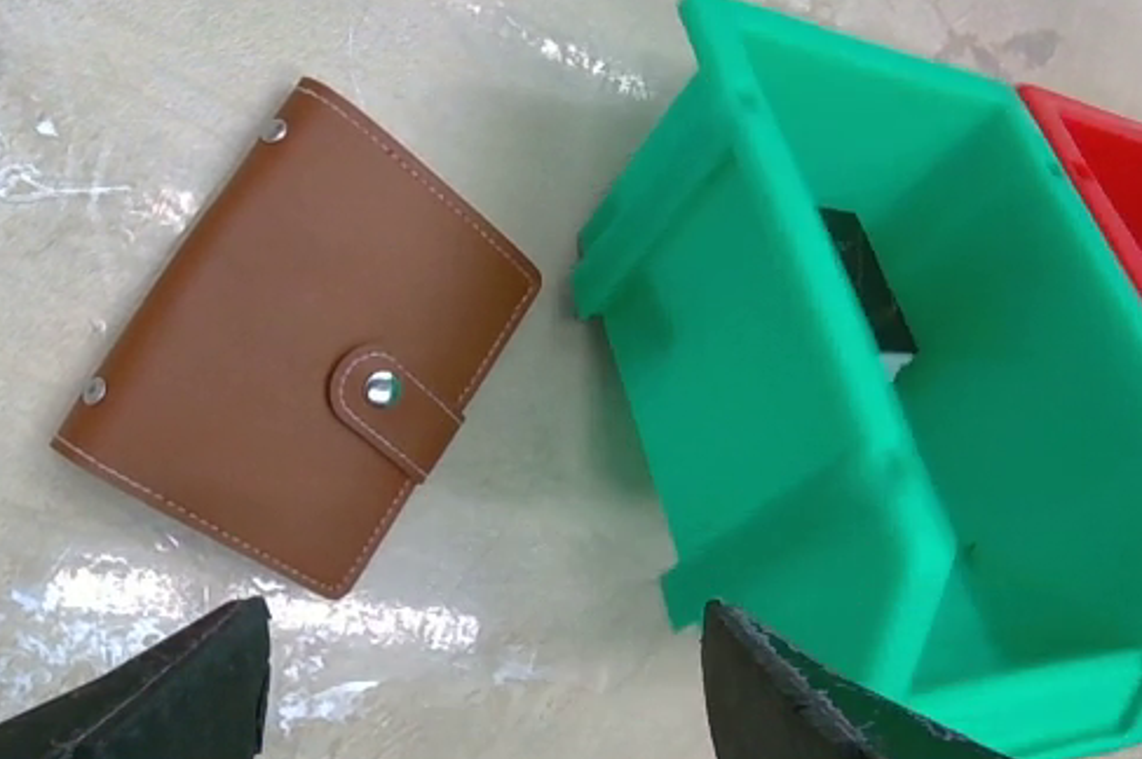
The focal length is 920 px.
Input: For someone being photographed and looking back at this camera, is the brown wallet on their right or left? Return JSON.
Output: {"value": "right"}
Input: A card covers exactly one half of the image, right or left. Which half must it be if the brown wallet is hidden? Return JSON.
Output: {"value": "left"}
